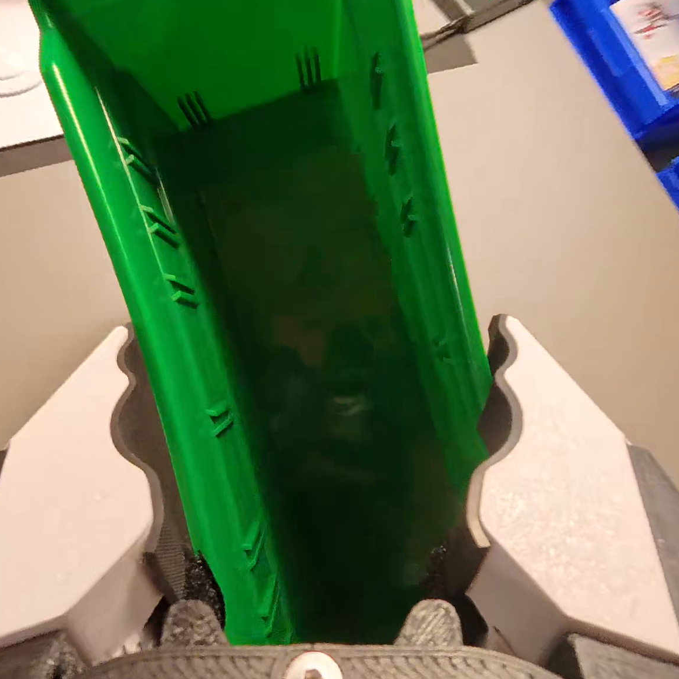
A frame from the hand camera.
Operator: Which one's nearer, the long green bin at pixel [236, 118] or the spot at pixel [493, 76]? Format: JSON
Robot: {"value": "long green bin at pixel [236, 118]"}
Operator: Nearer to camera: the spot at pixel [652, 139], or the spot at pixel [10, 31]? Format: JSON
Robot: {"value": "spot at pixel [10, 31]"}
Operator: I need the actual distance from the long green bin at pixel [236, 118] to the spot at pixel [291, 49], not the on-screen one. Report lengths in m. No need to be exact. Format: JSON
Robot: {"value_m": 0.04}
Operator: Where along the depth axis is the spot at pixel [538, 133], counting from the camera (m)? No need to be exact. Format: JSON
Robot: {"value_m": 0.50}
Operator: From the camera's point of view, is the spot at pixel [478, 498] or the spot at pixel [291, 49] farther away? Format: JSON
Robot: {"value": "spot at pixel [291, 49]"}
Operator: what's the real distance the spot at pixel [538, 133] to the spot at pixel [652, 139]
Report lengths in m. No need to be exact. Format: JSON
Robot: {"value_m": 0.21}
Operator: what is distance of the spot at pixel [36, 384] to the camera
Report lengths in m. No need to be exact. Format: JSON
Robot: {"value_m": 0.31}
